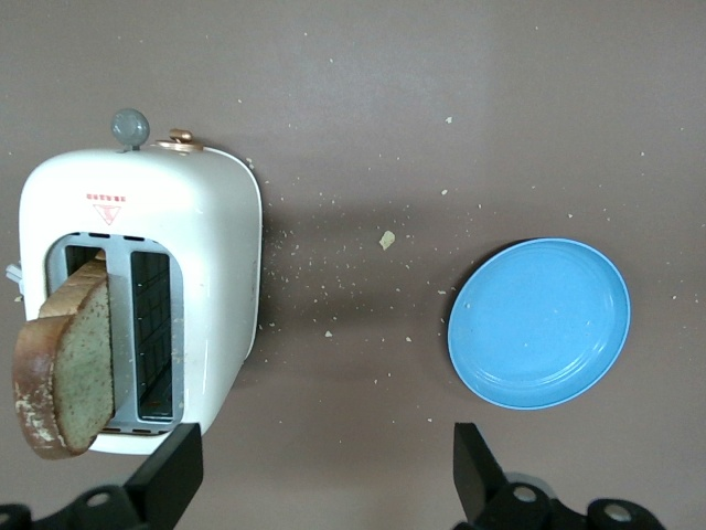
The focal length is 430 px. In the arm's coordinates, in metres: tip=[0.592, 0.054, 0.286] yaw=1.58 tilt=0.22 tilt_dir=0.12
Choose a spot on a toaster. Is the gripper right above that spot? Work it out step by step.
Toaster: pixel (188, 244)
Where the gripper would land: (338, 245)
Error right in the picture ≈ -0.094 m
Error up in the picture ≈ 0.044 m
Picture right, in the arm's axes = (cos(yaw), sin(yaw)) = (cos(1.58), sin(1.58)) = (-0.009, 1.000)
Picture up, in the arm's axes = (-sin(yaw), cos(yaw)) = (-1.000, -0.009)
Move = error right · picture right + error up · picture up = -0.094 · (-0.009, 1.000) + 0.044 · (-1.000, -0.009) = (-0.043, -0.094) m
New position = tip + move = (0.592, 0.054) + (-0.043, -0.094) = (0.549, -0.040) m
Length of the move = √((-0.043)² + (-0.094)²) = 0.103 m
Lined up (within 0.02 m)? 0.103 ≥ 0.02, so no
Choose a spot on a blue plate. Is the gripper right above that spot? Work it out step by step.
Blue plate: pixel (541, 324)
Where the gripper would land: (338, 245)
Error right in the picture ≈ 0.221 m
Error up in the picture ≈ -0.095 m
Picture right, in the arm's axes = (cos(yaw), sin(yaw)) = (cos(1.58), sin(1.58)) = (-0.009, 1.000)
Picture up, in the arm's axes = (-sin(yaw), cos(yaw)) = (-1.000, -0.009)
Move = error right · picture right + error up · picture up = 0.221 · (-0.009, 1.000) + (-0.095) · (-1.000, -0.009) = (0.093, 0.222) m
New position = tip + move = (0.592, 0.054) + (0.093, 0.222) = (0.685, 0.276) m
Length of the move = √(0.093² + 0.222²) = 0.241 m
Lined up (within 0.02 m)? 0.241 ≥ 0.02, so no
